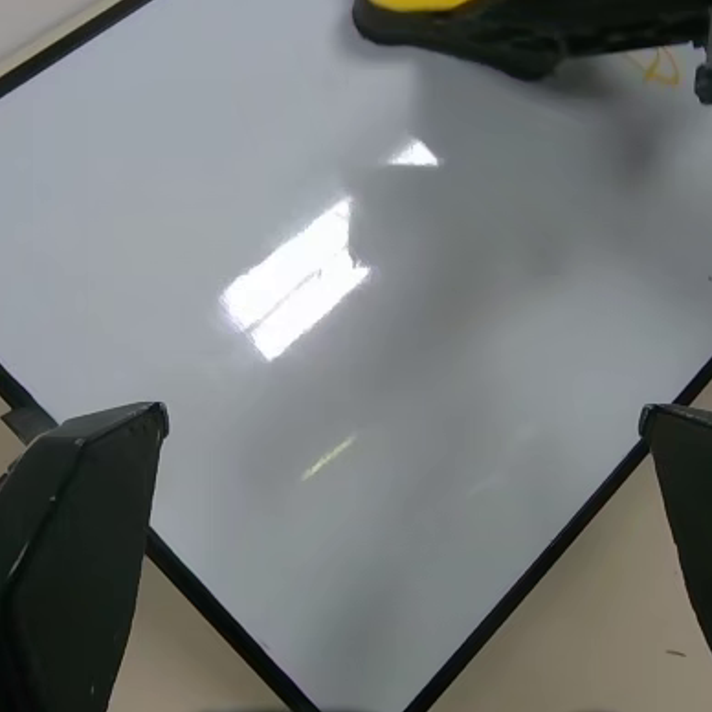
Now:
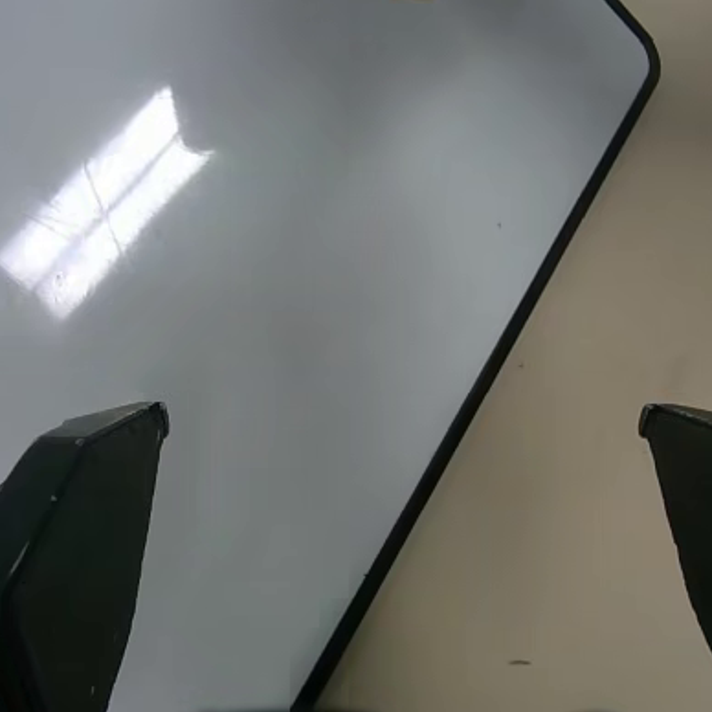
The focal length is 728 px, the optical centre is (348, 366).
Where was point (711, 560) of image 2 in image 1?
on the gripper
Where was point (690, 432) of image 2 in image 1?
on the gripper
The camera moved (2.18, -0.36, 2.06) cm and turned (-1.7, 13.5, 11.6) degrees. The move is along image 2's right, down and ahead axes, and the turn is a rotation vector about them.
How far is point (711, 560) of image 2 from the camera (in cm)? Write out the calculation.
In image 1: it moves with the camera, so can't triangulate
Depth ~ 8.7 cm
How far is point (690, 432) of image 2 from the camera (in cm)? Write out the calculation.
In image 1: it moves with the camera, so can't triangulate
Depth ~ 9.4 cm
